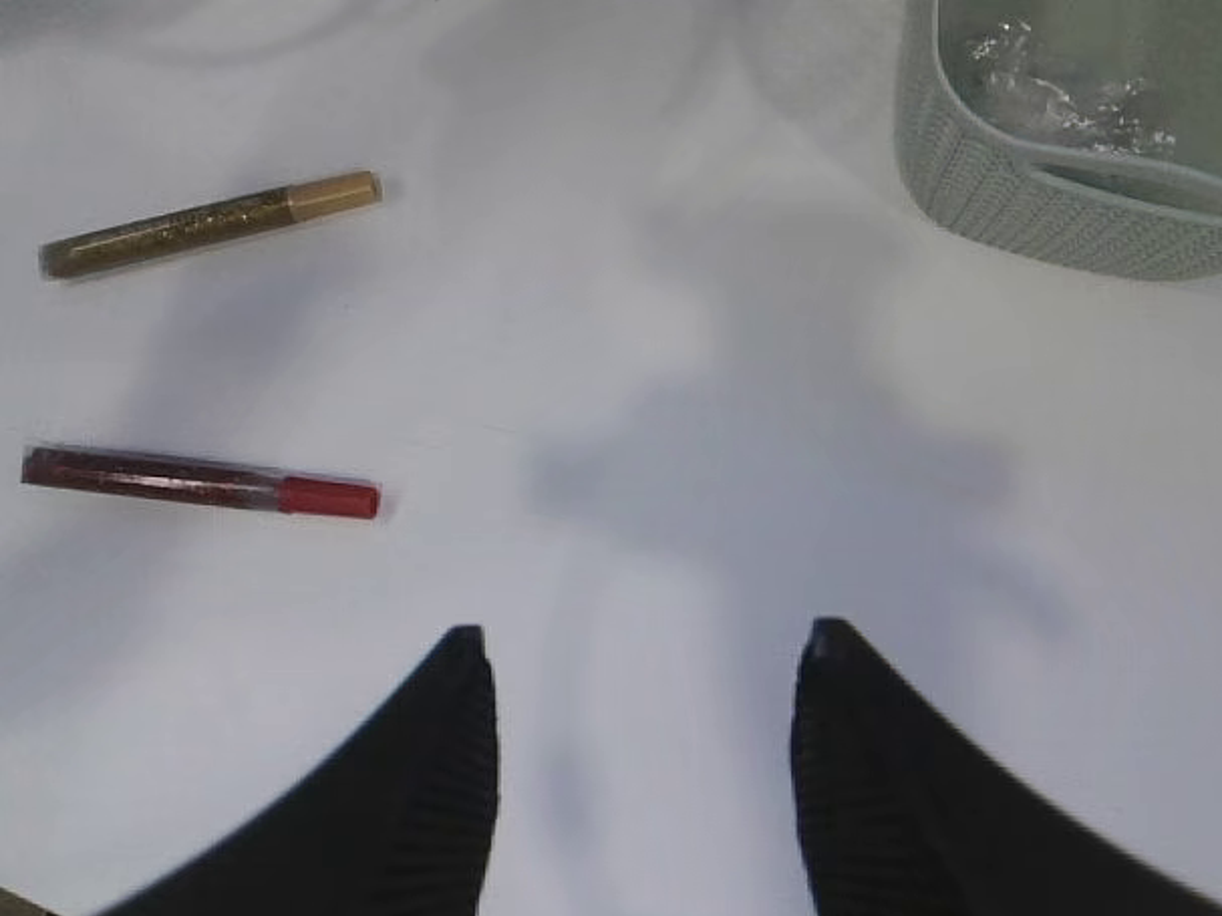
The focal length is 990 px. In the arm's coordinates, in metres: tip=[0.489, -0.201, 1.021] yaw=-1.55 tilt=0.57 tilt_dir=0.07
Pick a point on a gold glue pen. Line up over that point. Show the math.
Gold glue pen: at (154, 238)
Spot straight below the gripper: (647, 610)
Offset right in the picture ≈ -0.188 m
Offset up in the picture ≈ 0.141 m
Picture right, in the arm's axes = (cos(yaw), sin(yaw)) = (cos(-1.55), sin(-1.55)) = (0.021, -1.000)
Picture up, in the arm's axes = (-sin(yaw), cos(yaw)) = (1.000, 0.021)
Move = offset right × picture right + offset up × picture up = -0.188 × (0.021, -1.000) + 0.141 × (1.000, 0.021) = (0.137, 0.191) m
Goal = tip + move = (0.489, -0.201) + (0.137, 0.191) = (0.626, -0.010) m
Length of the move = √(0.137² + 0.191²) = 0.235 m
Lined up before the move (within 0.02 m)? 0.235 ≥ 0.02, so no
